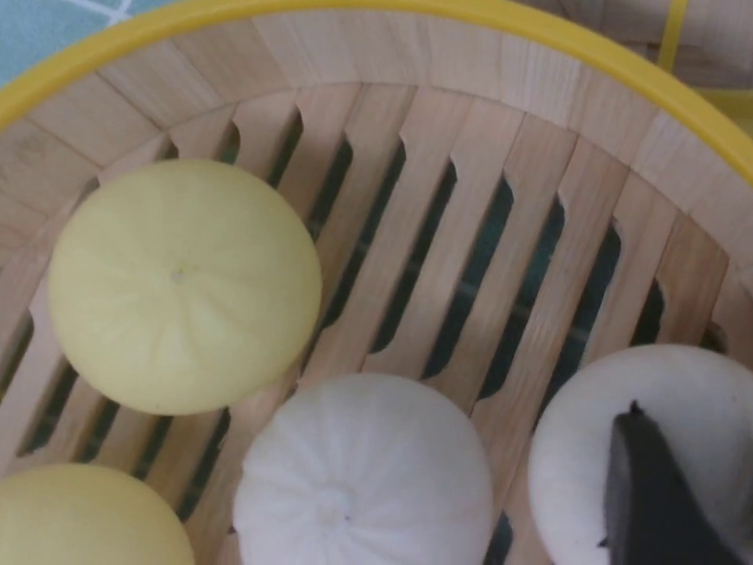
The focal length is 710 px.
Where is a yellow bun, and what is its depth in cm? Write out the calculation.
Position in the image: (185, 267)
Edges: (59, 340), (307, 232)
Span in pixels = √((307 − 59)² + (340 − 232)²) = 270 px
Physical span ≈ 5.4 cm
Distance = focal length × physical span / span in pixels = 710 × 5.4 / 270 = 14.2 cm
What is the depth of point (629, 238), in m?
0.171
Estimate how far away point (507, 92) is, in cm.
17.0
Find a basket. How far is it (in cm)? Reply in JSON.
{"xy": [537, 201], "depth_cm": 17.5}
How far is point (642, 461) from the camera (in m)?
0.101
